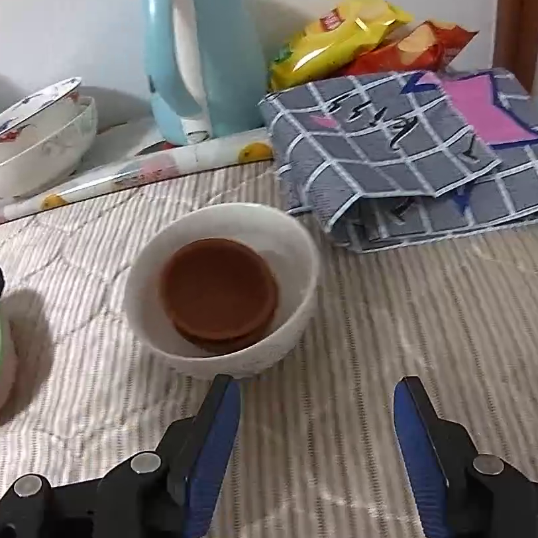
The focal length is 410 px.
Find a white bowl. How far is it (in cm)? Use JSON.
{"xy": [30, 170], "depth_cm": 35.0}
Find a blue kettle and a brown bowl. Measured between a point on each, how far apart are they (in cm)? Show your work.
Blue kettle: pixel (207, 71), depth ≈ 34.6 cm
Brown bowl: pixel (218, 289), depth ≈ 23.7 cm
Gap across the image ≈ 21.1 cm
Depth gap = 34.6 − 23.7 = 10.9 cm
Distance = √(gap across the image² + depth gap²) = √(21.1² + 10.9²) = 23.7 cm
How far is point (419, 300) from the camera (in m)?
0.27
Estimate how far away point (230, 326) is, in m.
0.22
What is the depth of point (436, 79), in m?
0.32
